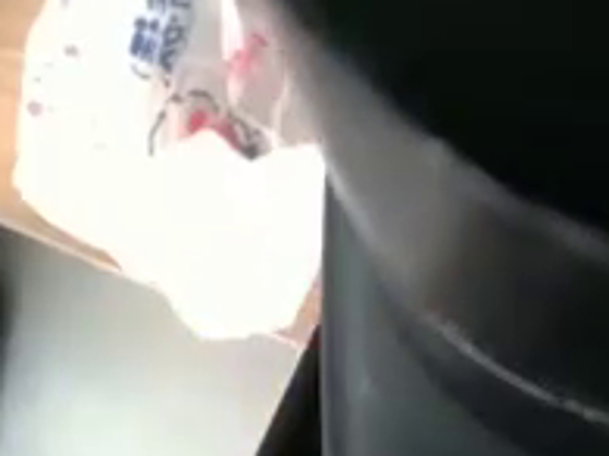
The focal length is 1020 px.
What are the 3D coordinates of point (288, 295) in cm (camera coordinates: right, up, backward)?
(-0.8, -3.8, -57.7)

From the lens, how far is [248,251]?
0.56 meters

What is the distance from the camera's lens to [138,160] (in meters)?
0.69

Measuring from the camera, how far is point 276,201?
53.9 centimetres

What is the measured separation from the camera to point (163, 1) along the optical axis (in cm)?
70.6

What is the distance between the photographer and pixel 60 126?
0.67 meters

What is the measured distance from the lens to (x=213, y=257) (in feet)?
1.85

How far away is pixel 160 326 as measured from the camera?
183.8cm

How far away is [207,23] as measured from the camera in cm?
67.3

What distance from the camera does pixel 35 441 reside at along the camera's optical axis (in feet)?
6.66
